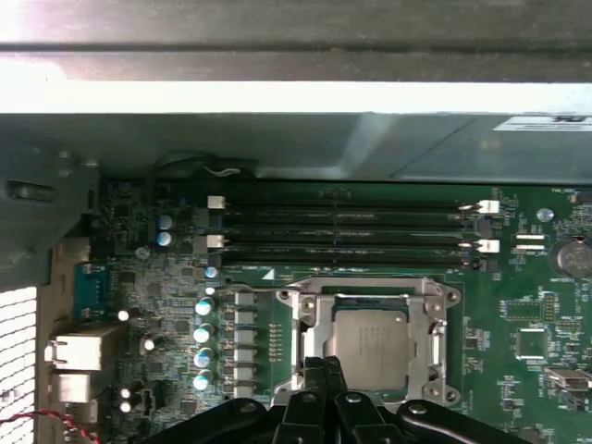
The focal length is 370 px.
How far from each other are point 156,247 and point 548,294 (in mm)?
224

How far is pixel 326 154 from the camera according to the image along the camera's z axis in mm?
161

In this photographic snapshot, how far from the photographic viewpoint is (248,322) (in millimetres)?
200

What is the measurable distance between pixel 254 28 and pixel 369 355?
0.178 metres

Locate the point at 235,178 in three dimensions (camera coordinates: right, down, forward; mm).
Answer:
(-35, -27, 209)

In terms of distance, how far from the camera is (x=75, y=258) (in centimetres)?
18.5

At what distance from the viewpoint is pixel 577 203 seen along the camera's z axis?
8.08 inches

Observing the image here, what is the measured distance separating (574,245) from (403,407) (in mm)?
159

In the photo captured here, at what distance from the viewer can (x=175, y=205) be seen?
0.687 feet

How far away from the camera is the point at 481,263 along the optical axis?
189 mm

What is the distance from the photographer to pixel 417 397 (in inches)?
7.75

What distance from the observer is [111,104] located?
60 millimetres

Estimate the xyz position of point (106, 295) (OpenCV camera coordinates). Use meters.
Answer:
(-0.109, 0.040, 0.208)

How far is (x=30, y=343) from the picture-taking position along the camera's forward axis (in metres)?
0.170

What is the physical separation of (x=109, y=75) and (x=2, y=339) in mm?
152

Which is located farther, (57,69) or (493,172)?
(493,172)

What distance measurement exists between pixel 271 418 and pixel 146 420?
141 millimetres

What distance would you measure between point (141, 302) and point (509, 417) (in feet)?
0.714

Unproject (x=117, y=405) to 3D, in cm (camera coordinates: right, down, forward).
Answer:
(-10.2, 10.2, 20.7)

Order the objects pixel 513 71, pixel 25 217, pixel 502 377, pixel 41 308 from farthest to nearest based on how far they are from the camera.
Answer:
pixel 502 377, pixel 41 308, pixel 25 217, pixel 513 71

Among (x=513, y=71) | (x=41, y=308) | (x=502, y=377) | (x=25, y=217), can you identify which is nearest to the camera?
(x=513, y=71)

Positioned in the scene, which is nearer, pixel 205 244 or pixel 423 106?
pixel 423 106

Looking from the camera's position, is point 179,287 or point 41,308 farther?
point 179,287
